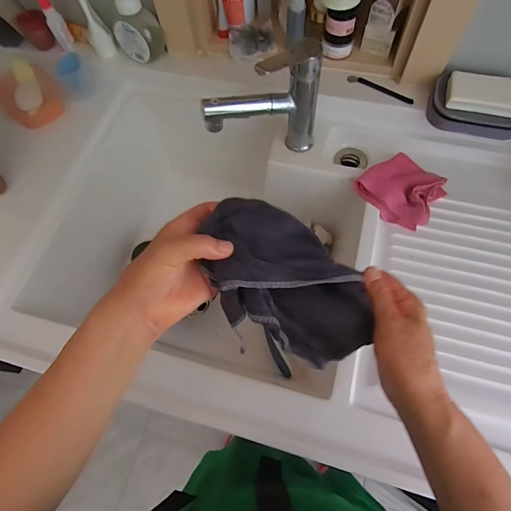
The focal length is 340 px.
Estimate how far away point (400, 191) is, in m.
0.555
